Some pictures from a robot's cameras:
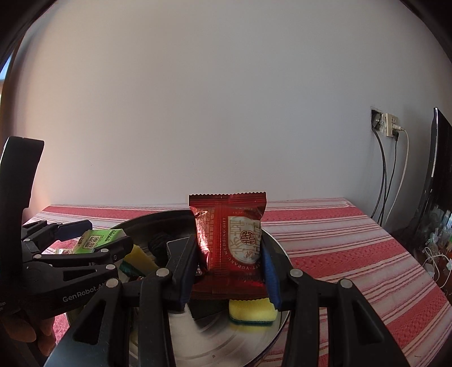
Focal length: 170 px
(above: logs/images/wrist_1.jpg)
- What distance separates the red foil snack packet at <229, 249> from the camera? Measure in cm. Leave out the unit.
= 10.6
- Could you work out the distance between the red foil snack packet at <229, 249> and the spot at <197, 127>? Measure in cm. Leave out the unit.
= 34.6
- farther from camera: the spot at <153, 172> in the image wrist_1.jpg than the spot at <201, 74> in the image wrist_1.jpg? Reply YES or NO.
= YES.
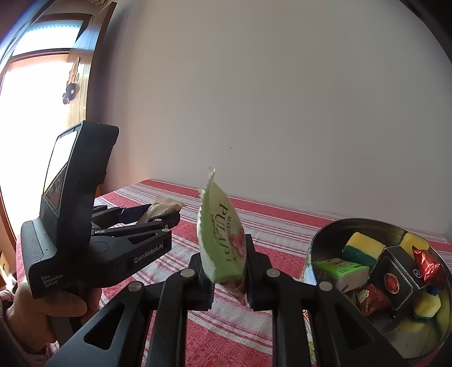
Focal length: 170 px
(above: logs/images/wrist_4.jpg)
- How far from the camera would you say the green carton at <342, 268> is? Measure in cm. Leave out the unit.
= 14.6
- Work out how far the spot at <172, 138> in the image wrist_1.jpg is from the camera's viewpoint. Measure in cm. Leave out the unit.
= 39.3
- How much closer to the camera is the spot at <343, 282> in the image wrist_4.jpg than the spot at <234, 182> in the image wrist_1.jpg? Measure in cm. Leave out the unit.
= 30.7
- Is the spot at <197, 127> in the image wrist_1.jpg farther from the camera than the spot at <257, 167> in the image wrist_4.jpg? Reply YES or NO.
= NO.
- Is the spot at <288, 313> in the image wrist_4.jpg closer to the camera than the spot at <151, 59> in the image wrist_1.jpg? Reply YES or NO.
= YES.
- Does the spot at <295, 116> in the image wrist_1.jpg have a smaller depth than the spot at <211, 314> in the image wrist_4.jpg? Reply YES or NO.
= NO.
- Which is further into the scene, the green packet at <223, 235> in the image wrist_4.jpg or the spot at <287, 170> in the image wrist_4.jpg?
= spot at <287, 170> in the image wrist_4.jpg
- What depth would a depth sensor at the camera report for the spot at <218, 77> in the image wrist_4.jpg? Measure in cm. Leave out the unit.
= 40.7
